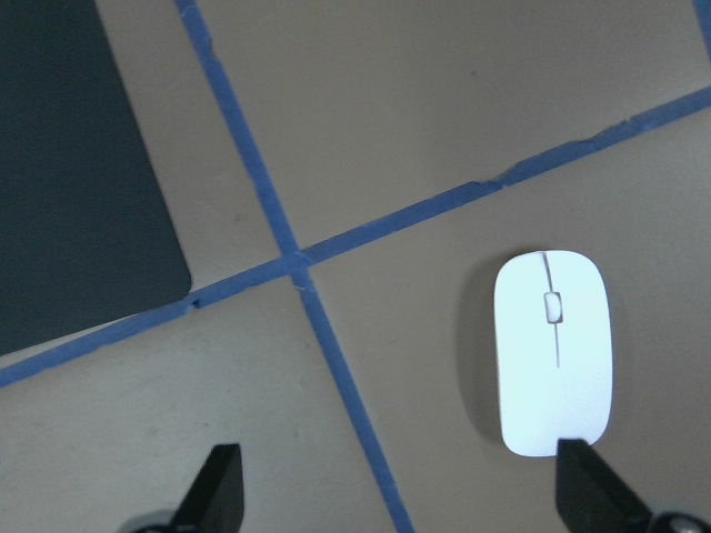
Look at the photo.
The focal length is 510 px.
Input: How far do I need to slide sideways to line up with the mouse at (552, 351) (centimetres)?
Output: Close to 8.5 centimetres right.
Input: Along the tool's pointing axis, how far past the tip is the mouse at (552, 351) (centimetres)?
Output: About 9.8 centimetres.
